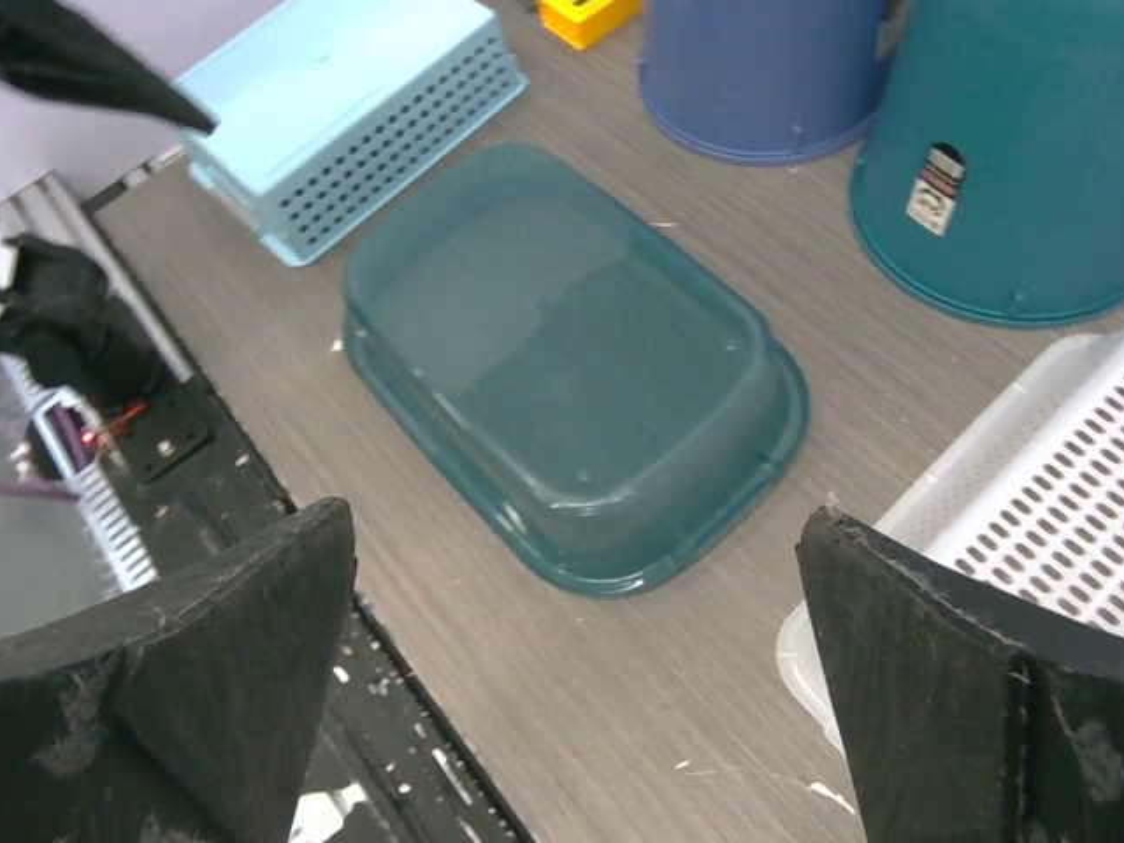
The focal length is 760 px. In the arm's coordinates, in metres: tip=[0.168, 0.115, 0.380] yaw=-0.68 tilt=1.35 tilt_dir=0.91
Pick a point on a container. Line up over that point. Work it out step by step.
Container: at (582, 376)
Spot straight below the gripper: (655, 726)
Gap right in the image: about -0.035 m
Gap up in the image: about 0.203 m
Image right, in the arm's axes = (cos(yaw), sin(yaw)) = (cos(-0.68), sin(-0.68)) = (0.778, -0.629)
Image up, in the arm's axes = (-sin(yaw), cos(yaw)) = (0.629, 0.778)
Move = gap right * image right + gap up * image up = -0.035 * (0.778, -0.629) + 0.203 * (0.629, 0.778) = (0.100, 0.180) m
Target = tip + move = (0.168, 0.115) + (0.100, 0.180) = (0.268, 0.295) m
Distance to move = sqrt(0.100^2 + 0.180^2) = 0.206 m
Lined up to begin with (within 0.02 m)? 0.206 >= 0.02, so no
